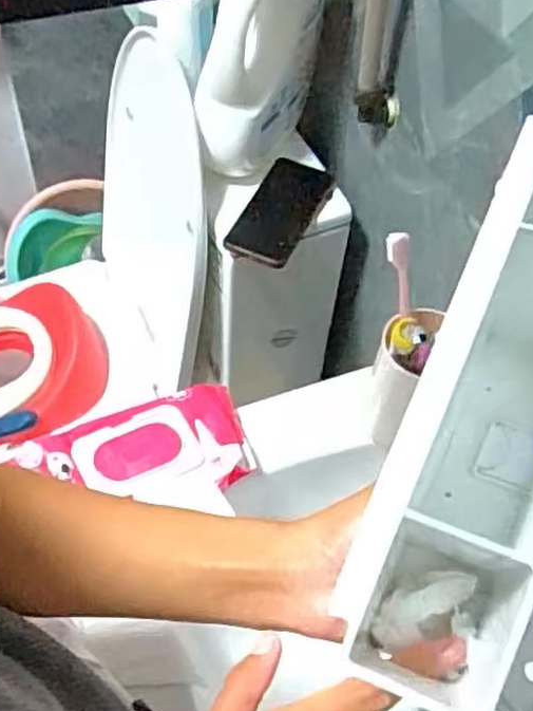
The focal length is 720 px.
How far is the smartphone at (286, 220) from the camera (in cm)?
85.3
